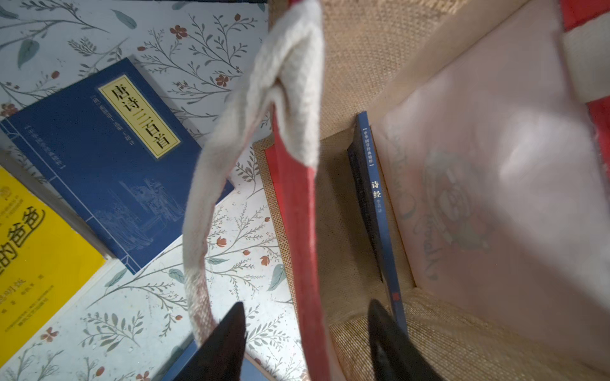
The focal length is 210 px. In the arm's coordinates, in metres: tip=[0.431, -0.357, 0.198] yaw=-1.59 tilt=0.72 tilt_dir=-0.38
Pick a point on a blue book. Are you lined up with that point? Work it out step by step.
Blue book: pixel (102, 137)
Where the gripper would land if lowered straight down: (261, 263)
Error right in the picture: about -0.170 m
Error up in the picture: about 0.126 m
Picture right, in the arm's axes = (cos(yaw), sin(yaw)) = (cos(-1.59), sin(-1.59)) = (-0.019, -1.000)
Picture up, in the arm's axes = (-sin(yaw), cos(yaw)) = (1.000, -0.019)
Move = error right * picture right + error up * picture up = -0.170 * (-0.019, -1.000) + 0.126 * (1.000, -0.019) = (0.129, 0.168) m
Goal = tip + move = (0.431, -0.357) + (0.129, 0.168) = (0.560, -0.189) m
Distance to move = sqrt(0.129^2 + 0.168^2) = 0.212 m
Lined up (within 0.02 m)? 0.212 >= 0.02, so no
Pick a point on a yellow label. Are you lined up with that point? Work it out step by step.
Yellow label: pixel (136, 111)
Where the gripper would land if lowered straight down: (261, 263)
Error right in the picture: about -0.144 m
Error up in the picture: about 0.156 m
Picture right, in the arm's axes = (cos(yaw), sin(yaw)) = (cos(-1.59), sin(-1.59)) = (-0.019, -1.000)
Picture up, in the arm's axes = (-sin(yaw), cos(yaw)) = (1.000, -0.019)
Move = error right * picture right + error up * picture up = -0.144 * (-0.019, -1.000) + 0.156 * (1.000, -0.019) = (0.159, 0.141) m
Goal = tip + move = (0.431, -0.357) + (0.159, 0.141) = (0.590, -0.216) m
Distance to move = sqrt(0.159^2 + 0.141^2) = 0.213 m
Lined up (within 0.02 m)? 0.213 >= 0.02, so no
